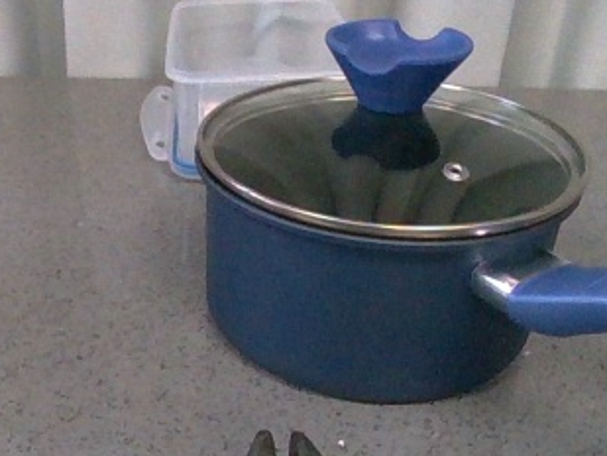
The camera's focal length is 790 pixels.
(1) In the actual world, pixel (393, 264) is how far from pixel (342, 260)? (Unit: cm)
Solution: Around 1.8 cm.
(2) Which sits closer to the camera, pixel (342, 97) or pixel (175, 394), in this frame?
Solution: That would be pixel (175, 394).
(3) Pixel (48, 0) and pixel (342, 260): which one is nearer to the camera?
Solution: Pretty sure it's pixel (342, 260).
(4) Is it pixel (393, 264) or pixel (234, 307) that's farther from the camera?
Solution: That would be pixel (234, 307).
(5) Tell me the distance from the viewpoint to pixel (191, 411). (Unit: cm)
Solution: The camera is 31.7 cm from pixel (191, 411).
